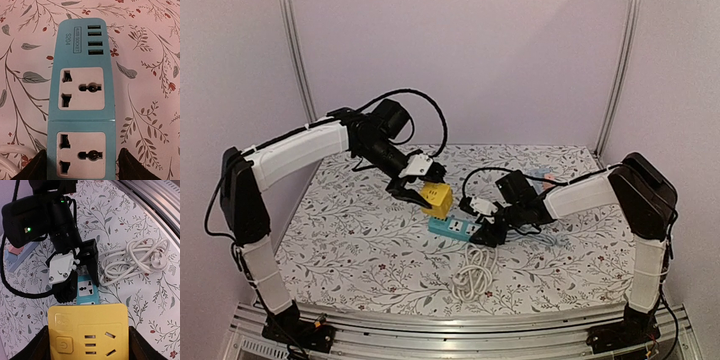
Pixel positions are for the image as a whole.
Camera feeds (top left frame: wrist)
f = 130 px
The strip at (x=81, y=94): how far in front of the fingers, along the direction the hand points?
Roughly 0.9 inches.

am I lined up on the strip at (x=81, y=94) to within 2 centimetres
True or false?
False.

